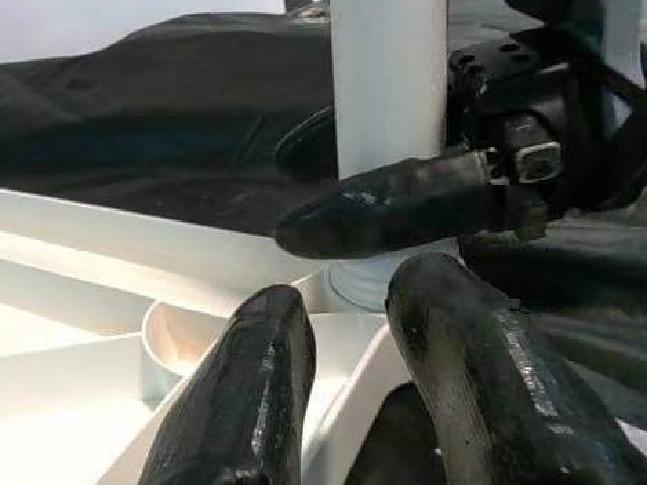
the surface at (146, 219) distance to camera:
9.4 inches
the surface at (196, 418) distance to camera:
2.5 inches
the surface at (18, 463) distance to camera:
7.4 inches
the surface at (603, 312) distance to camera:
8.3 inches
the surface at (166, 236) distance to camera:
9.3 inches
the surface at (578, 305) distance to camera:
8.6 inches
